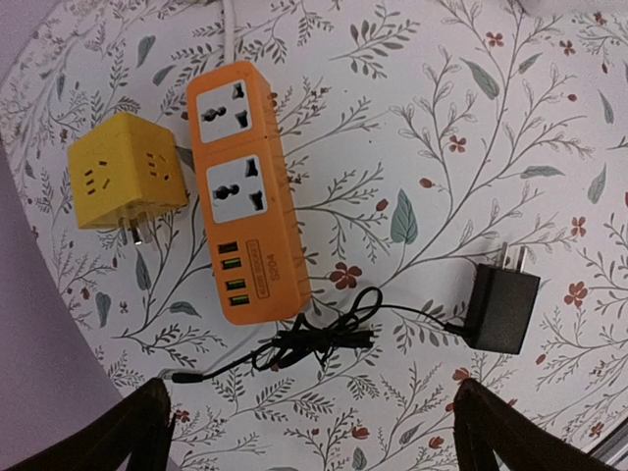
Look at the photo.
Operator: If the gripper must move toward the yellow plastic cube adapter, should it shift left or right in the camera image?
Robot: left
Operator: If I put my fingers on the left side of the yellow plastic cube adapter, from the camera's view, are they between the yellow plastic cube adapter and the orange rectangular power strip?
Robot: no
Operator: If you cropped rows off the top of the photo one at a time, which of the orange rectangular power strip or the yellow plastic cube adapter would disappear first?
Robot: the yellow plastic cube adapter
